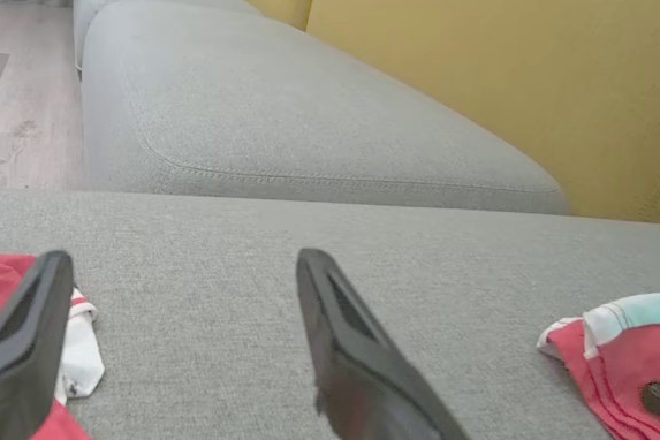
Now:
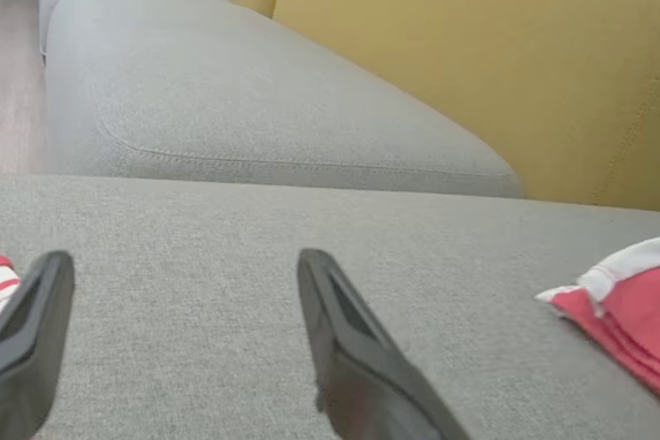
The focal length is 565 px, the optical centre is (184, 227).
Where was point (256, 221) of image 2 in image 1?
[306, 240]
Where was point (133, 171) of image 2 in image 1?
[175, 186]
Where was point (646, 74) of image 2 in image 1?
out of view
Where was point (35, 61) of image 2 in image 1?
[69, 75]
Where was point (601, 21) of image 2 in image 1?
[650, 34]
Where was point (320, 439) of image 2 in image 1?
out of view
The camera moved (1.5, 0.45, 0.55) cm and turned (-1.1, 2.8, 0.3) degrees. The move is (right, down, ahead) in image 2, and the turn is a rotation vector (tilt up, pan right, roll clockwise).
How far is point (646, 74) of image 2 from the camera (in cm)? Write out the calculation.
Match in image 1: out of view, so can't triangulate
Depth by eye ≈ 62.5 cm
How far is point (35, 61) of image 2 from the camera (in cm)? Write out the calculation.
Match in image 1: (69, 75)
Lens distortion: small
Without the rotation = (69, 75) rotated by (1.1, -2.8, -0.3) degrees = (38, 62)
Disparity in x = 38 - 35 = 3 px, too small to triangulate
Depth by eye ≈ 199.9 cm
